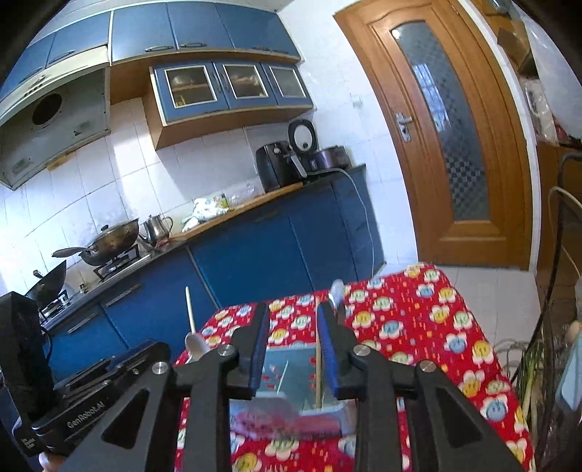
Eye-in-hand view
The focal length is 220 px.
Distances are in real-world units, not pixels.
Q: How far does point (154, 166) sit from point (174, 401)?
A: ~132.3 centimeters
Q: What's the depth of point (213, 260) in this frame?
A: ~77.6 centimeters
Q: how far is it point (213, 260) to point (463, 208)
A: ~136.8 centimeters
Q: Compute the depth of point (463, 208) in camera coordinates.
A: ~102.9 centimeters
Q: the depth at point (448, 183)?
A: ~103.1 centimeters
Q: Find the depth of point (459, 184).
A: ~98.5 centimeters
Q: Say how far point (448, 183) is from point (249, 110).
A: ~122.7 centimeters
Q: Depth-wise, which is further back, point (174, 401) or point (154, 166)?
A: point (154, 166)
